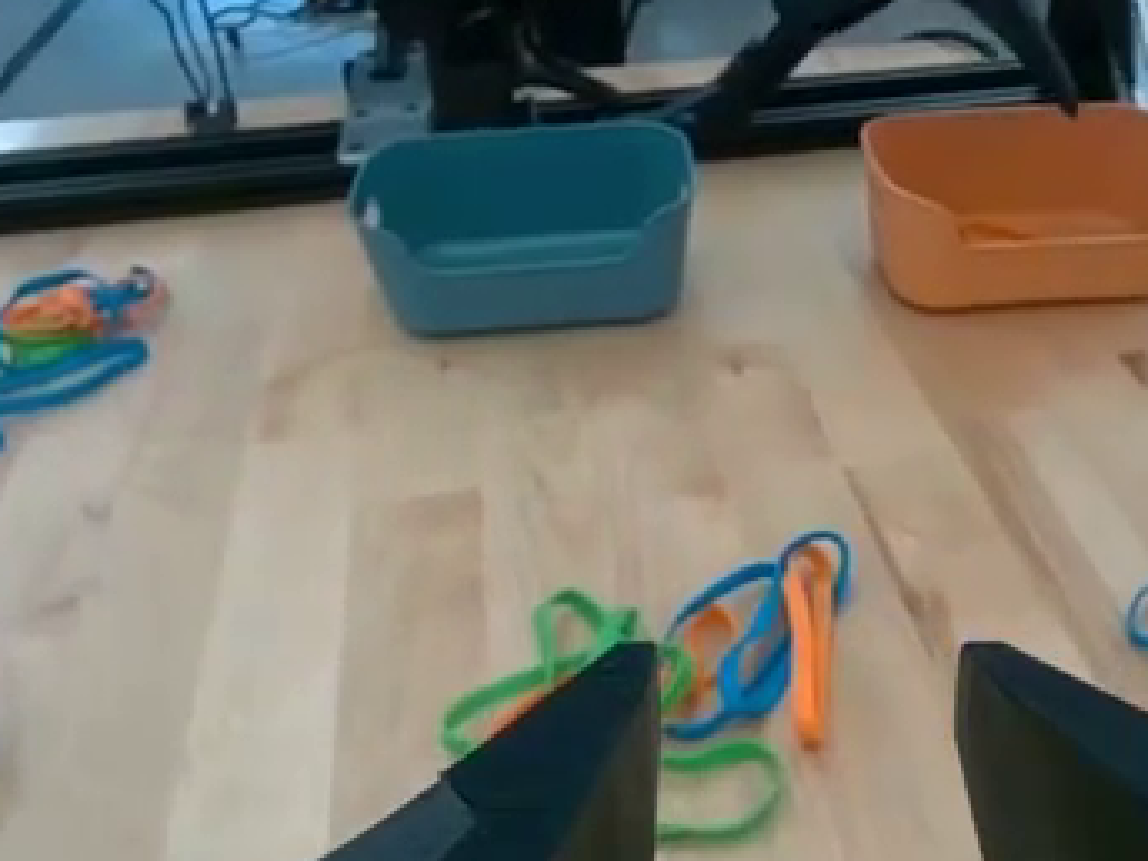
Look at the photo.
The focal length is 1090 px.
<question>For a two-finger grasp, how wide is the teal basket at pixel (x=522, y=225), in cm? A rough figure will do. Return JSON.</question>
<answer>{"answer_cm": 14}</answer>
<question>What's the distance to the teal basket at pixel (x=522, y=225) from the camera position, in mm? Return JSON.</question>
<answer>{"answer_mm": 551}</answer>
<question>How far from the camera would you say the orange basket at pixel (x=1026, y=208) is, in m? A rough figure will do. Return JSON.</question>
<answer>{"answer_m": 0.56}</answer>
